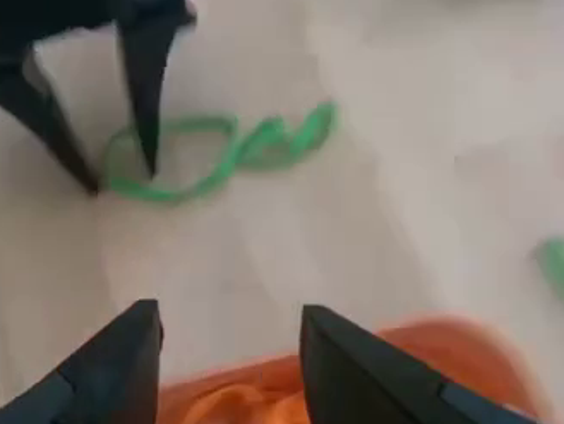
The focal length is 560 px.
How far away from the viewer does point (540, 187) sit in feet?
1.033

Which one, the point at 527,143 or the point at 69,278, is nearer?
the point at 69,278

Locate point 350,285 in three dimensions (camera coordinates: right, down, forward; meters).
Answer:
(0.030, 0.034, 0.264)

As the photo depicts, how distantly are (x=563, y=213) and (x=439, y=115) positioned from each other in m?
0.079

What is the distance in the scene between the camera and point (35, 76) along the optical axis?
212mm

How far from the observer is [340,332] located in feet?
0.305

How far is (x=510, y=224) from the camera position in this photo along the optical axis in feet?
0.986

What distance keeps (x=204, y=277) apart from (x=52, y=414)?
0.190 m

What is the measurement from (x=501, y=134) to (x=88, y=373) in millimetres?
298

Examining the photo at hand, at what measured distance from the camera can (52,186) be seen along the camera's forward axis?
24.7cm

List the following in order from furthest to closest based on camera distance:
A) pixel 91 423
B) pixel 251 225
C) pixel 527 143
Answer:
pixel 527 143
pixel 251 225
pixel 91 423

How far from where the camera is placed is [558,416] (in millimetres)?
263

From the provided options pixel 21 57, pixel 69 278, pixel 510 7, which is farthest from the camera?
pixel 510 7

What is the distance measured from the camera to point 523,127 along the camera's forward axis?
33.0 cm

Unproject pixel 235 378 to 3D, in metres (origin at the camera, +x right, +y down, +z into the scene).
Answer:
(-0.016, 0.056, 0.185)

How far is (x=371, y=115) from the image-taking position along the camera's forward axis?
1.014 feet

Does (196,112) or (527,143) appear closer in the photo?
(196,112)

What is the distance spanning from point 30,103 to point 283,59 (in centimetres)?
14.7

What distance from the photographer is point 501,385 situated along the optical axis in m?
0.208

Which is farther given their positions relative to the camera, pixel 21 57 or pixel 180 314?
pixel 180 314

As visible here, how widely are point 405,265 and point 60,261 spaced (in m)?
0.160

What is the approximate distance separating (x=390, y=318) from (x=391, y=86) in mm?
131

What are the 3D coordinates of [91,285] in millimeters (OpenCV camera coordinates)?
(-83, 32, 233)
